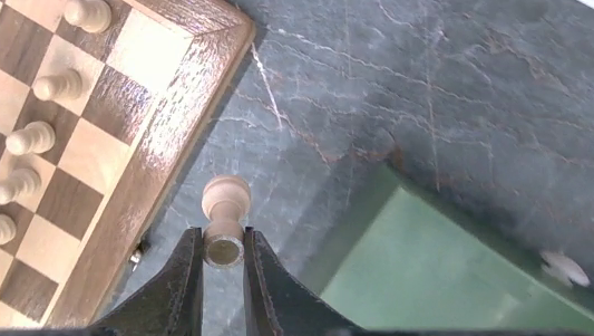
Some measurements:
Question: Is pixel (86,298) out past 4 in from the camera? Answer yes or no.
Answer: Yes

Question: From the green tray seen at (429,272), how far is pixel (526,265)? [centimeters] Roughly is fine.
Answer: 6

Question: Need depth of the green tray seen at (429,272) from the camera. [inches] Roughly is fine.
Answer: 11

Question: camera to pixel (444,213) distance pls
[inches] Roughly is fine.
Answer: 8

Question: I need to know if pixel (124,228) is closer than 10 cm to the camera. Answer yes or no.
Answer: No

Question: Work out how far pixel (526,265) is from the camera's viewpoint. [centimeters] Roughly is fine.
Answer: 23

